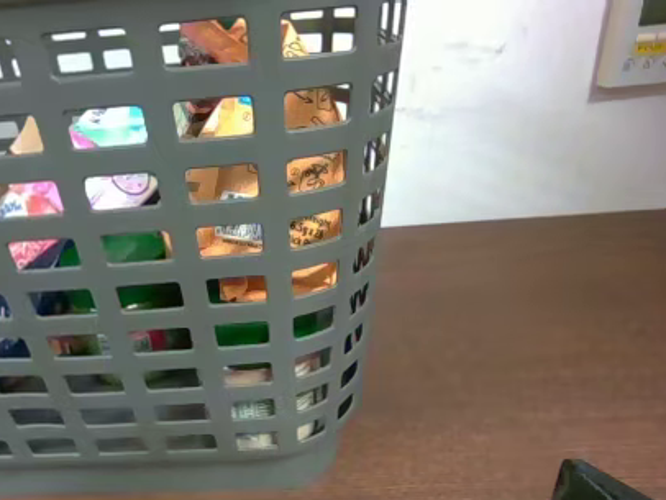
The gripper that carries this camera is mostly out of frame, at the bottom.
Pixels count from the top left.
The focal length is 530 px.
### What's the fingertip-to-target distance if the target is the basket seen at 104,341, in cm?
16.2 cm

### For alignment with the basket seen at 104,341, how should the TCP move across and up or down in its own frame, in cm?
7.8 cm to the left, 4.7 cm down

